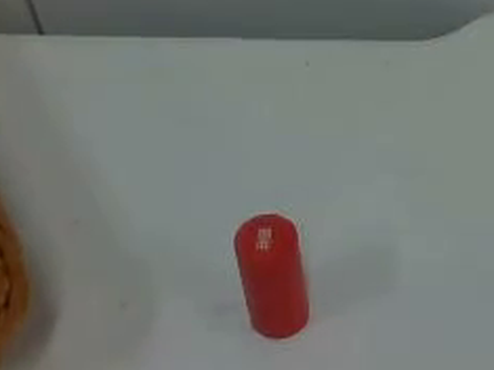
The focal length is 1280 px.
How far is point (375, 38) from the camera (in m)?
0.795
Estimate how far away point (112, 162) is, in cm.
70.1
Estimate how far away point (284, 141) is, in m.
0.704
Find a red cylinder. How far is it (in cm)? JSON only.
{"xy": [265, 240], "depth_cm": 57.2}
